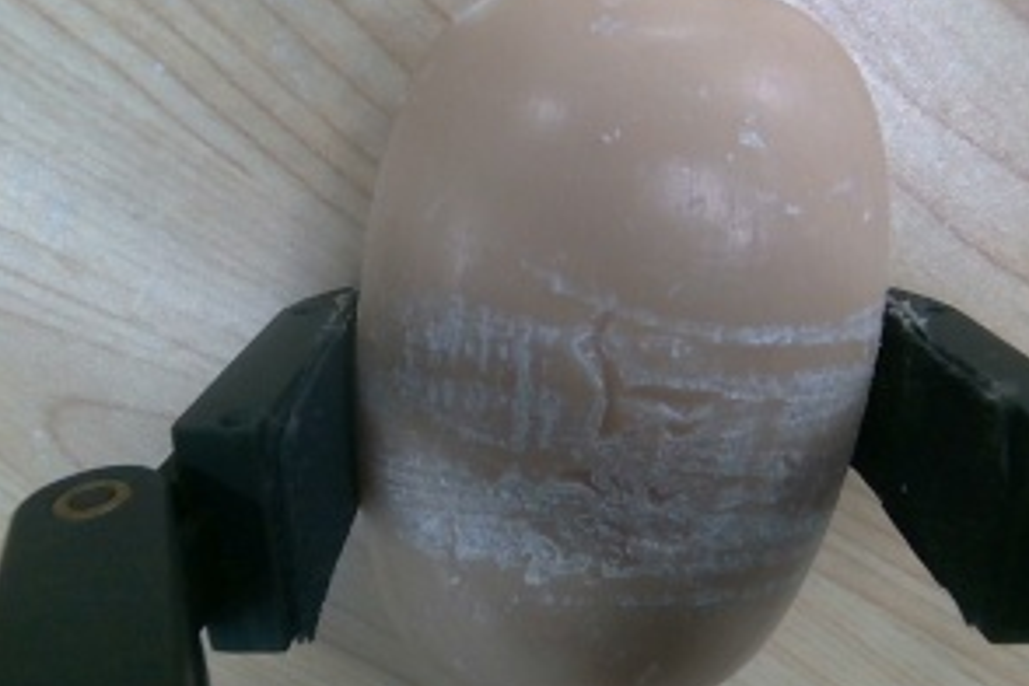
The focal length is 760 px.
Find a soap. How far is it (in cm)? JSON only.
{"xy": [628, 232], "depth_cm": 6.5}
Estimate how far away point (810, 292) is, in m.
0.070
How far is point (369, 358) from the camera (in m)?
0.076
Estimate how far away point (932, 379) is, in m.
0.077
